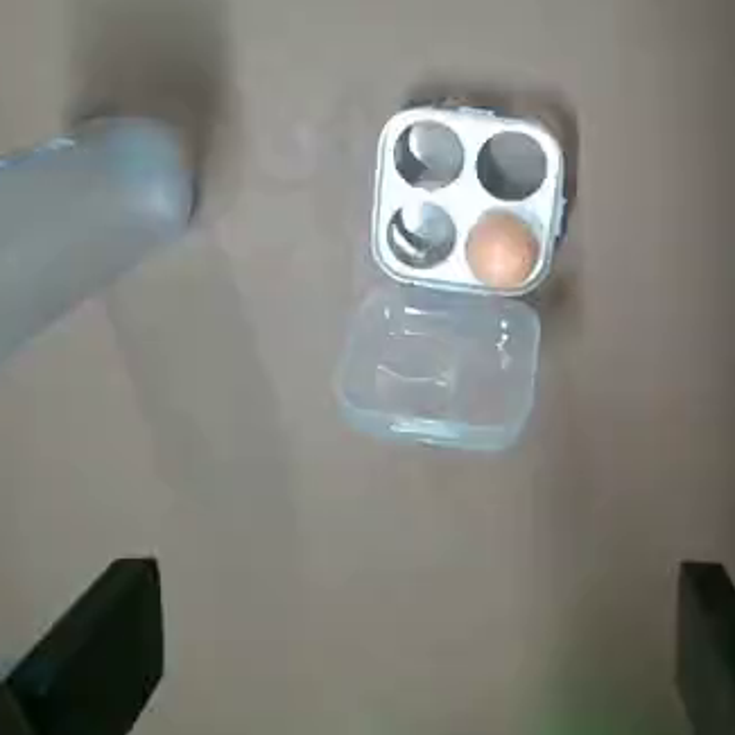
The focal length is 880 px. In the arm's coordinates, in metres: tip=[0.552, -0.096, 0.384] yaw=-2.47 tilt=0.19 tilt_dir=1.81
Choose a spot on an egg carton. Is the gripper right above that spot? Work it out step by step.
Egg carton: at (455, 166)
Where the gripper would land: (519, 188)
Error right in the picture: about -0.038 m
Error up in the picture: about 0.012 m
Picture right, in the arm's axes = (cos(yaw), sin(yaw)) = (cos(-2.47), sin(-2.47)) = (-0.783, -0.622)
Picture up, in the arm's axes = (-sin(yaw), cos(yaw)) = (0.622, -0.783)
Move = error right * picture right + error up * picture up = -0.038 * (-0.783, -0.622) + 0.012 * (0.622, -0.783) = (0.037, 0.014) m
Target = tip + move = (0.552, -0.096) + (0.037, 0.014) = (0.589, -0.082) m
Length of the move = sqrt(0.037^2 + 0.014^2) = 0.040 m
Lined up (within 0.02 m)? 0.040 >= 0.02, so no
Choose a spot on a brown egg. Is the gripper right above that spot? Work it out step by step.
Brown egg: at (500, 249)
Where the gripper would land: (519, 188)
Error right in the picture: about -0.008 m
Error up in the picture: about -0.028 m
Picture right, in the arm's axes = (cos(yaw), sin(yaw)) = (cos(-2.47), sin(-2.47)) = (-0.783, -0.622)
Picture up, in the arm's axes = (-sin(yaw), cos(yaw)) = (0.622, -0.783)
Move = error right * picture right + error up * picture up = -0.008 * (-0.783, -0.622) + (-0.028) * (0.622, -0.783) = (-0.011, 0.027) m
Target = tip + move = (0.552, -0.096) + (-0.011, 0.027) = (0.541, -0.069) m
Length of the move = sqrt((-0.011)^2 + 0.027^2) = 0.029 m
Lined up (within 0.02 m)? 0.029 >= 0.02, so no
